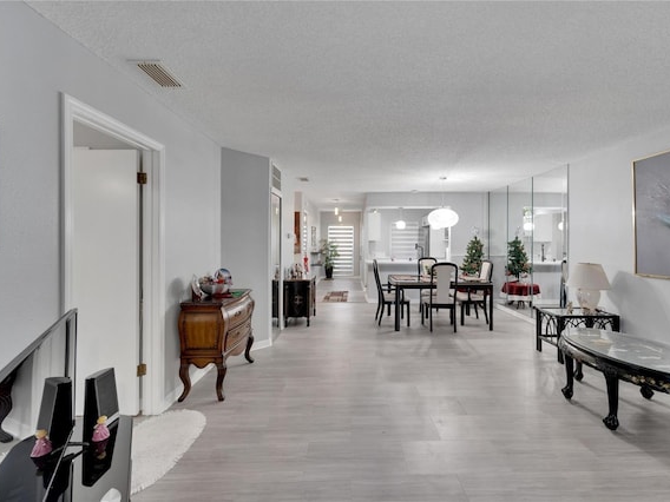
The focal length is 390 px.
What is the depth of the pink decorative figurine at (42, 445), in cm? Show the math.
Edges: (40, 429), (40, 458)
Real size ≈ 8.3 cm
Size in the image = 458 - 429 = 29 px
Distance = focal length · real size / size in the image = 390 · 8.3 / 29 = 111.6 cm
